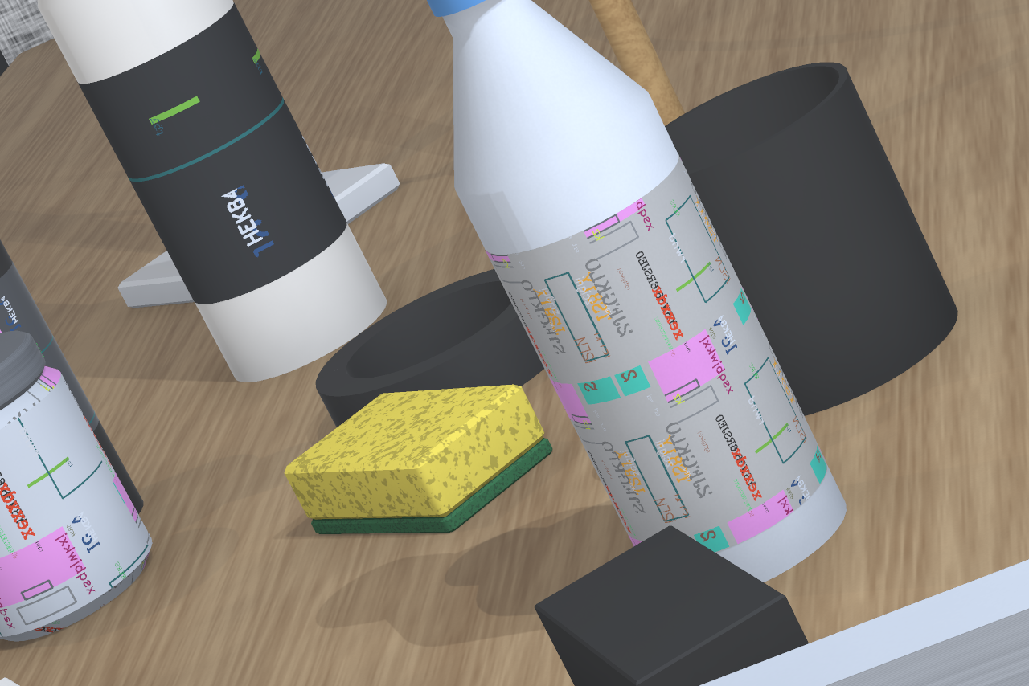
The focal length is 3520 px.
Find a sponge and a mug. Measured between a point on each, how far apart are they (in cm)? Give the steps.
Sponge: at (419, 460), depth ≈ 124.0 cm
Mug: at (817, 230), depth ≈ 116.8 cm
Difference across the image ≈ 15.6 cm
Depth difference = 124.0 - 116.8 = 7.2 cm
Total distance = sqrt(difference across the image^2 + depth difference^2) = sqrt(15.6^2 + 7.2^2) = 17.2 cm
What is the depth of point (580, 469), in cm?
124.6
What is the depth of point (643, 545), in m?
1.043
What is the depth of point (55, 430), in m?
1.337
